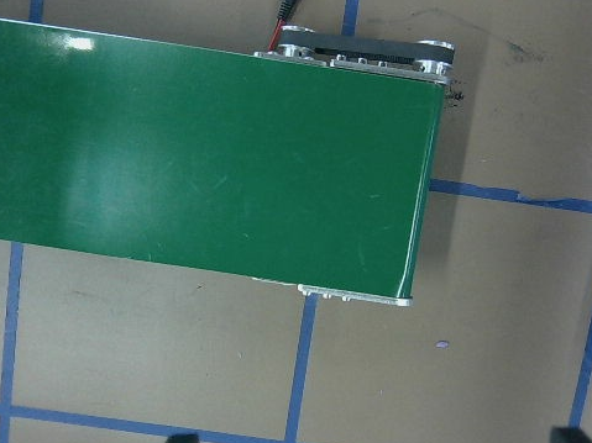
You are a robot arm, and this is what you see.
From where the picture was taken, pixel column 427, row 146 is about 38.6 cm away.
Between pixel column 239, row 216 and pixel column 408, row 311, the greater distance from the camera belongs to pixel column 408, row 311.
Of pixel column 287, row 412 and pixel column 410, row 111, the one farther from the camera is pixel column 287, row 412.
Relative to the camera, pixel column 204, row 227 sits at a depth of 39.9 cm.
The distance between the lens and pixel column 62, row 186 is 40.3 cm.
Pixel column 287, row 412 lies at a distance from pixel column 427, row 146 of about 25.7 cm.
